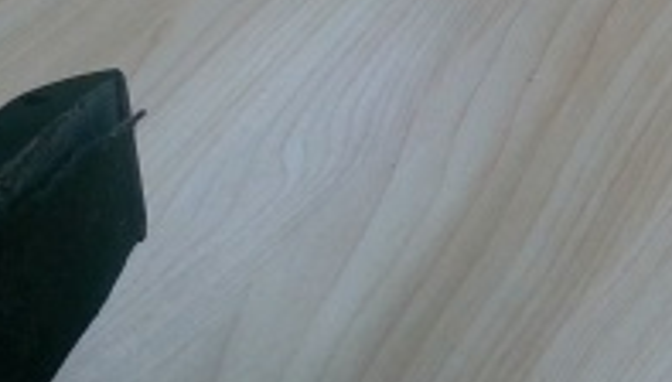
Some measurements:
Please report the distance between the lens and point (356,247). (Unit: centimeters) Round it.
24
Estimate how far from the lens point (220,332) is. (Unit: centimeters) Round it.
23
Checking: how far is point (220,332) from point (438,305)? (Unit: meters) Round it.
0.07
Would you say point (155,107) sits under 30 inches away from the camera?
Yes
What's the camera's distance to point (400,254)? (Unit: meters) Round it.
0.24
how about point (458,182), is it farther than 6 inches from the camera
Yes
